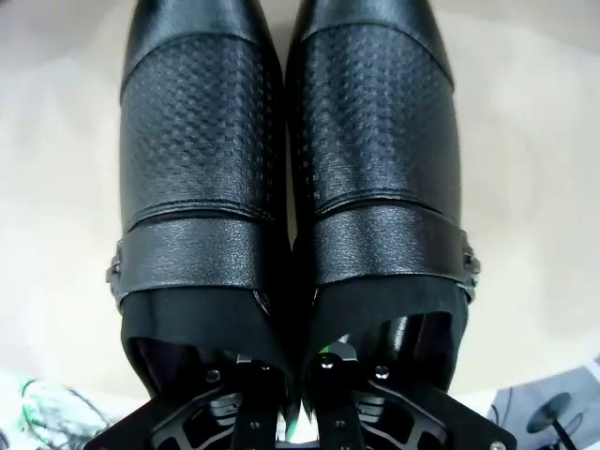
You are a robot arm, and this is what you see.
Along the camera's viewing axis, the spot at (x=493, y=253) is 240 millimeters out.
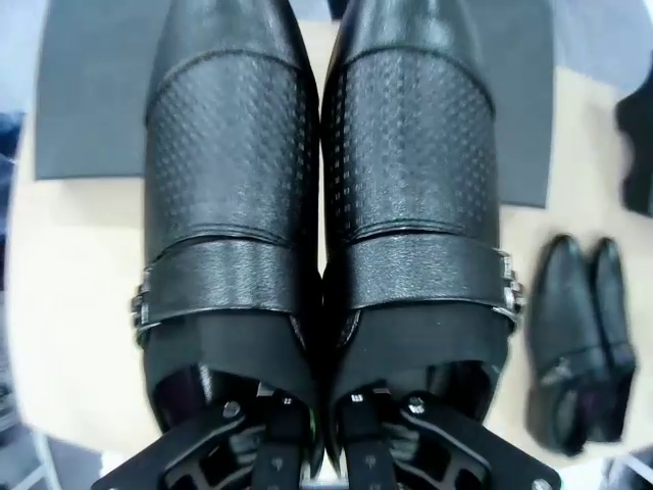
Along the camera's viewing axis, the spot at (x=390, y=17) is 121 millimeters out.
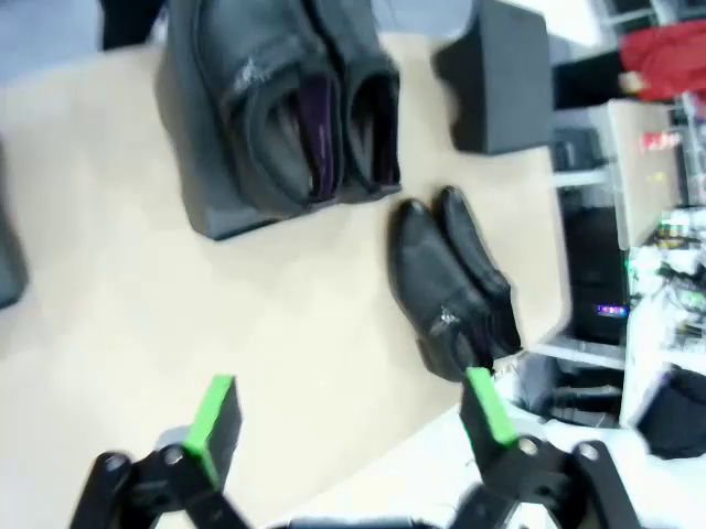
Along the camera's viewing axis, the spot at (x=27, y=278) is 299 millimeters out.
